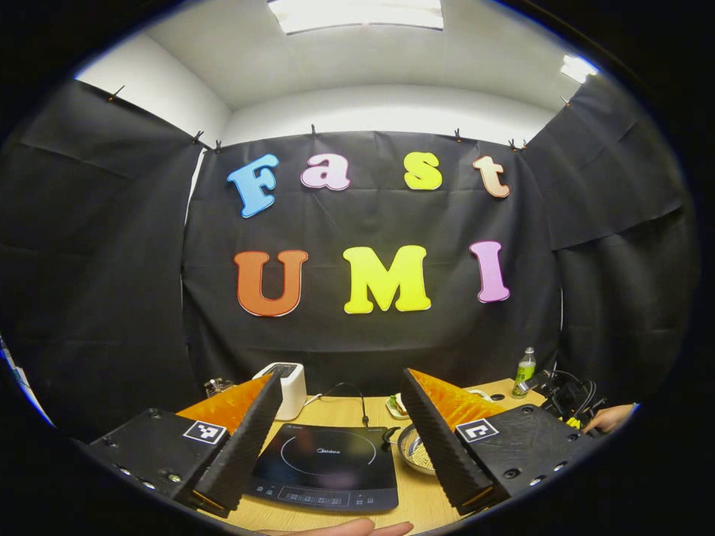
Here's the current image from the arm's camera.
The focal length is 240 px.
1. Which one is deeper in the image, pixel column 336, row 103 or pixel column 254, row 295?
Pixel column 336, row 103.
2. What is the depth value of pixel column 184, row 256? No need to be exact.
84 cm.
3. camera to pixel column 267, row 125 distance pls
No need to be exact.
161 cm.
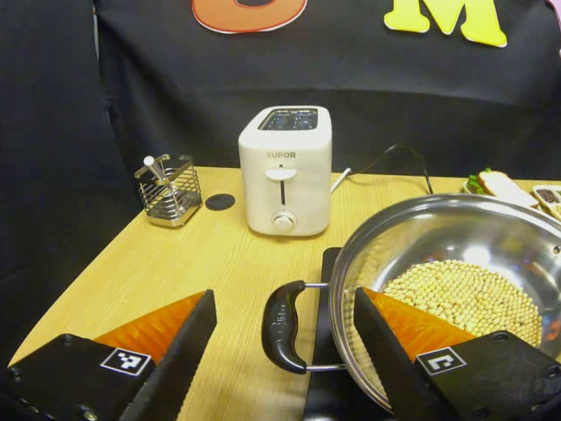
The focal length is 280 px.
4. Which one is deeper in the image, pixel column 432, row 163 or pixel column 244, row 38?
Pixel column 432, row 163.
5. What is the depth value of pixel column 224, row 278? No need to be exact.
32 cm.
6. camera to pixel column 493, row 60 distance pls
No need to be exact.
43 cm.
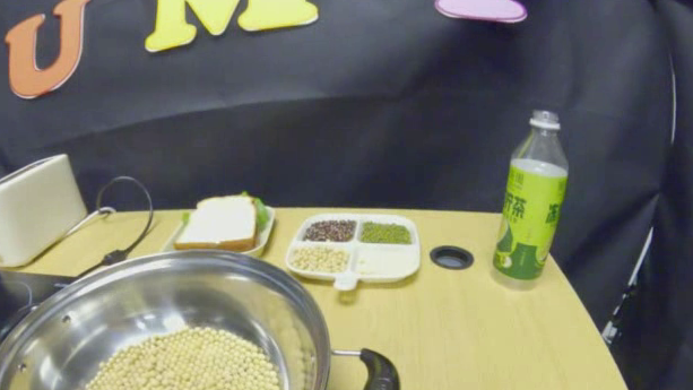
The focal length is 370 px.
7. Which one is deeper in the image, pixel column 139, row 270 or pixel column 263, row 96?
Pixel column 263, row 96.
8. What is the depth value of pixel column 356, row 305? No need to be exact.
34 cm.
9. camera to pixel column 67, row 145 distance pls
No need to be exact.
67 cm.
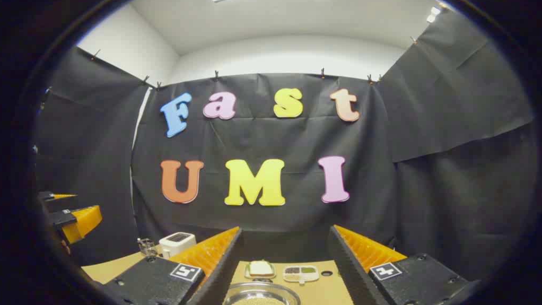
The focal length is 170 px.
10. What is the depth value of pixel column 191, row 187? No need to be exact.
94 cm.
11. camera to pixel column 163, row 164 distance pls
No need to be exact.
94 cm.
